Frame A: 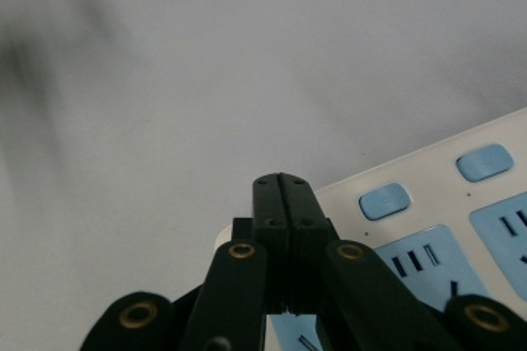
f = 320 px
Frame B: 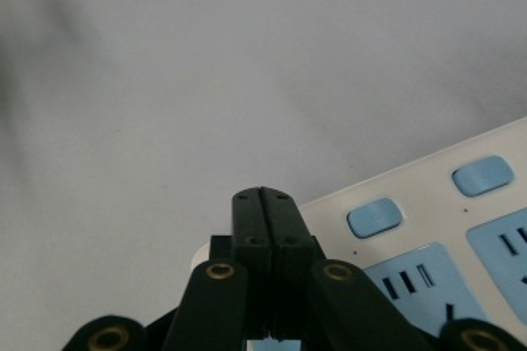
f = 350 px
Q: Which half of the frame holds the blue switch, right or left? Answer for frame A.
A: right
